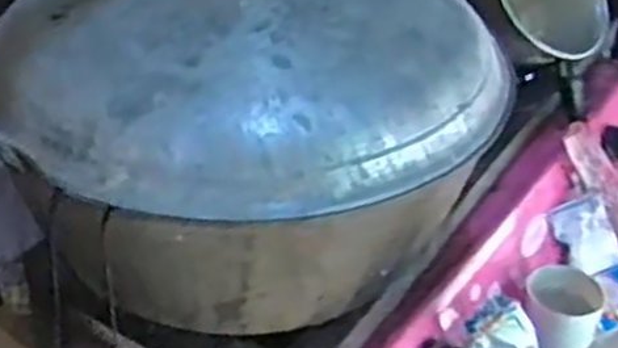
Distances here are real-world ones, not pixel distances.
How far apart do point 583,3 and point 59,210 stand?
0.790 metres

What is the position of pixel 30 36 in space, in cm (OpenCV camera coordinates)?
(-22.8, -11.3, 75.6)

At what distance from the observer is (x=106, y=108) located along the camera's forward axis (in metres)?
0.664

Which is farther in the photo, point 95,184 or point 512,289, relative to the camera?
point 512,289

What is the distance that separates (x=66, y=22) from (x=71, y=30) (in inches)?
0.82

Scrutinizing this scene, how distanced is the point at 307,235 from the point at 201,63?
0.149 meters

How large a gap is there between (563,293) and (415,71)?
0.388 m

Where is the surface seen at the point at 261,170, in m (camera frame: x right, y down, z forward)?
(-0.033, -0.003, 0.648)

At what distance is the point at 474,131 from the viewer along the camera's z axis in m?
0.734

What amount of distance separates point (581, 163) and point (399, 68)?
0.448 metres

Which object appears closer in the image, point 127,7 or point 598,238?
point 127,7

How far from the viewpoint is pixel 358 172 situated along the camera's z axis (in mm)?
673

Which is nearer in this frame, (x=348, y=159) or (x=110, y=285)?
(x=348, y=159)

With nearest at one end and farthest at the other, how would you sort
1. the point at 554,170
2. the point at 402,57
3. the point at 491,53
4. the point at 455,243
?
the point at 402,57
the point at 491,53
the point at 455,243
the point at 554,170

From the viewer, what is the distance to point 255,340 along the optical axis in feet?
2.567

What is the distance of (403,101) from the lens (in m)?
0.700

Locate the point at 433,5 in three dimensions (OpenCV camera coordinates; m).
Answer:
(0.105, -0.142, 0.807)

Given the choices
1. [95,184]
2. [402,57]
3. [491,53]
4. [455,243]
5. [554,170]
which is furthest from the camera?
[554,170]

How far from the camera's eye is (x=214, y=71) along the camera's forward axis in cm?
69.3

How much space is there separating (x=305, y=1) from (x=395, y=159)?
0.552ft

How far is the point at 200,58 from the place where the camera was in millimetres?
703

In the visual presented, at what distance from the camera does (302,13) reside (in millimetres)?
753

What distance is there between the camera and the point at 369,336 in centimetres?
82.5
